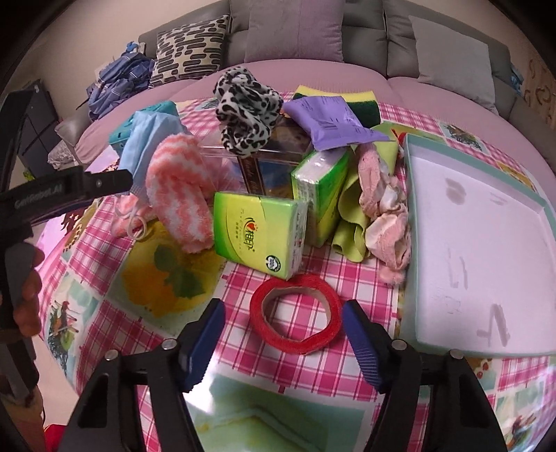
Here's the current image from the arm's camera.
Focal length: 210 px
farther from camera: the spot at pixel x=310, y=82 than the spot at pixel x=355, y=385?
Answer: yep
am i right that the spot at pixel x=161, y=354 is further from camera than the spot at pixel x=216, y=388
Answer: nope
Check whether the distance from the camera to the spot at pixel x=407, y=214 exceeds 20cm.
Answer: nope
Which object has the greater depth, the spot at pixel x=441, y=133 or the spot at pixel x=363, y=211?
Answer: It would be the spot at pixel x=441, y=133.
Measure how far the spot at pixel x=216, y=388 and the spot at pixel x=355, y=385 are from each other. (Unit: cm)
Answer: Roughly 9cm in a straight line.
If I drew a straight line from the spot at pixel x=161, y=354 to the spot at pixel x=407, y=214, how long would it be (cm)?
Answer: I'd say 16cm.
